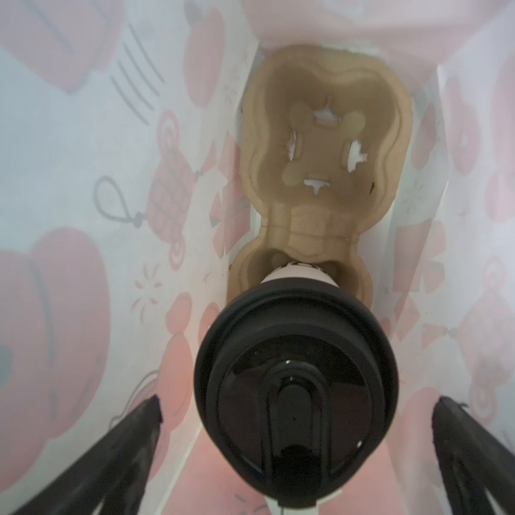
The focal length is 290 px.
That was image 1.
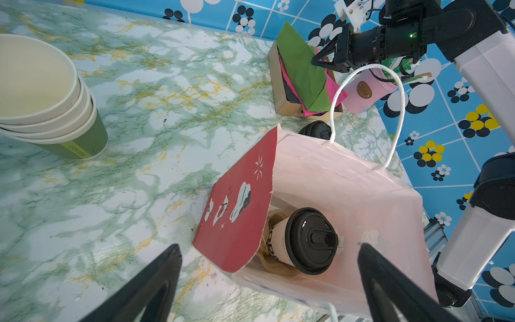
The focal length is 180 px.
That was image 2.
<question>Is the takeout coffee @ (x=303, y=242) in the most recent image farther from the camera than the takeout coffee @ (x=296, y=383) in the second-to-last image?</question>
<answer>Yes</answer>
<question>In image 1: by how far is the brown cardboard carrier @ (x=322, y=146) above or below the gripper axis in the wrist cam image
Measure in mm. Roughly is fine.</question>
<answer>Up: 56 mm</answer>
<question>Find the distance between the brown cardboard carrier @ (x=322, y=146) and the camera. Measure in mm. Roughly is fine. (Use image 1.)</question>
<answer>Approx. 211 mm</answer>
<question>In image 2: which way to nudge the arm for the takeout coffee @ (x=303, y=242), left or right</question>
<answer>Right</answer>
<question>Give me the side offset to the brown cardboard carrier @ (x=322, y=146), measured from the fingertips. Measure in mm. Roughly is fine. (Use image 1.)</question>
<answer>Right: 24 mm</answer>
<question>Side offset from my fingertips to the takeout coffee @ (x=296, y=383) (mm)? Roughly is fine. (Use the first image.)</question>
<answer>Right: 2 mm</answer>
